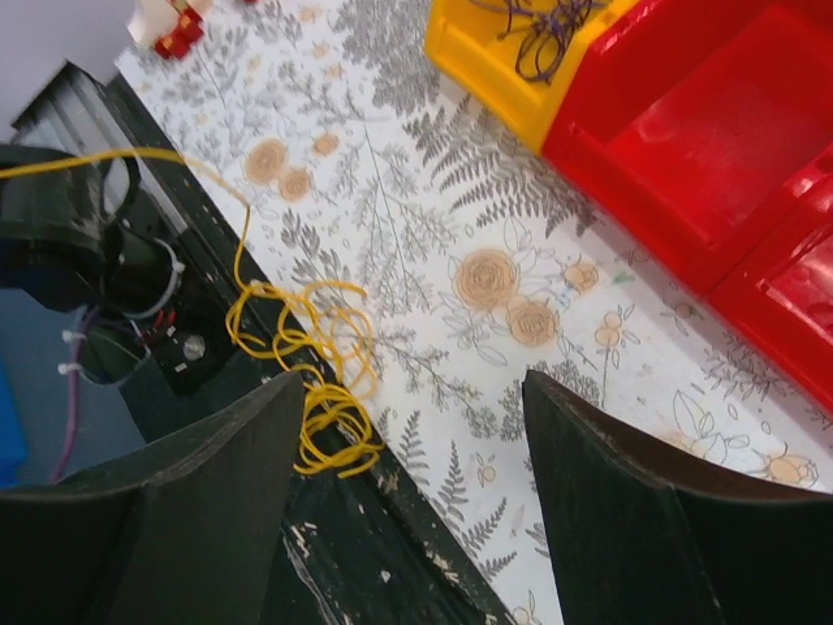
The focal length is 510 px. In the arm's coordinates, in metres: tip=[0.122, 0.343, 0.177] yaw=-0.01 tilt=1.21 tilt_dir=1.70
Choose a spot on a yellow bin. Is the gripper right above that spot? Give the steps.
Yellow bin: at (464, 46)
Going straight down, the gripper lands at: (515, 433)
Error right in the picture ≈ -0.008 m
Error up in the picture ≈ 0.233 m
Picture right, in the arm's axes = (cos(yaw), sin(yaw)) = (cos(-0.01), sin(-0.01)) = (1.000, -0.010)
Picture up, in the arm's axes = (-sin(yaw), cos(yaw)) = (0.010, 1.000)
Move = error right × picture right + error up × picture up = -0.008 × (1.000, -0.010) + 0.233 × (0.010, 1.000) = (-0.006, 0.233) m
Goal = tip + move = (0.122, 0.343) + (-0.006, 0.233) = (0.116, 0.576) m
Length of the move = √((-0.006)² + 0.233²) = 0.233 m
Lined up (within 0.02 m)? 0.233 ≥ 0.02, so no
